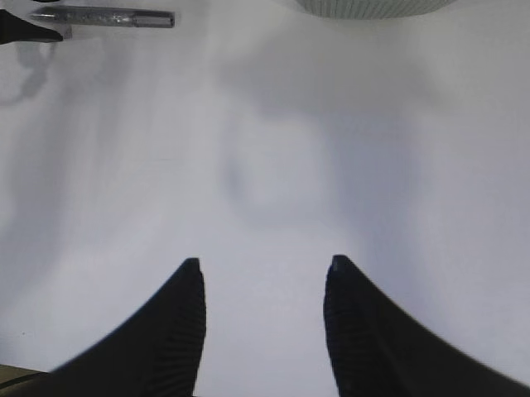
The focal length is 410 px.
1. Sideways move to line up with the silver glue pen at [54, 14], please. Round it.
That's 18 cm to the left.
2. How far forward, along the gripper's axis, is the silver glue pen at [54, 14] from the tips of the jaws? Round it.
29 cm from the fingertips.
